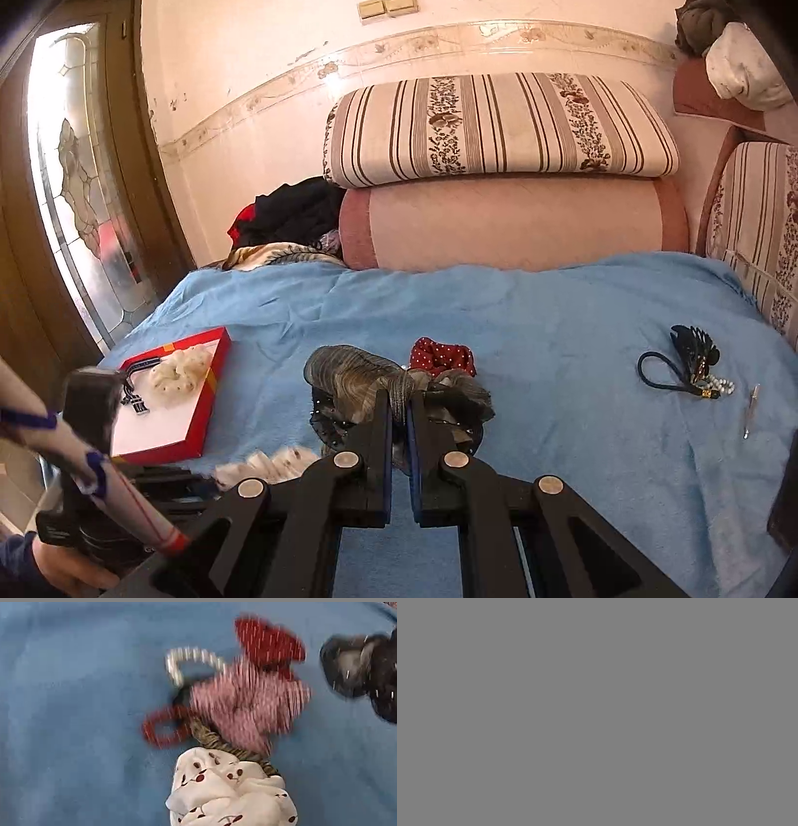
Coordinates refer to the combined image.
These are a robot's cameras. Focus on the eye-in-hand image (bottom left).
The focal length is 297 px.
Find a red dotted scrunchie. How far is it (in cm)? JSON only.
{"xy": [268, 642], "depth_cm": 24.5}
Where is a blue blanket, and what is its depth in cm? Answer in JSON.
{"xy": [38, 763], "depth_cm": 16.3}
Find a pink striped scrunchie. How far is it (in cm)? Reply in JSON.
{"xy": [251, 704], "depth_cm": 22.0}
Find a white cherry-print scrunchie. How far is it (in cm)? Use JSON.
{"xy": [231, 811], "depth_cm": 9.1}
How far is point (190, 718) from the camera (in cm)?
22.1
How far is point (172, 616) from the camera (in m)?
0.315
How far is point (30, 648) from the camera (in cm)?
21.9
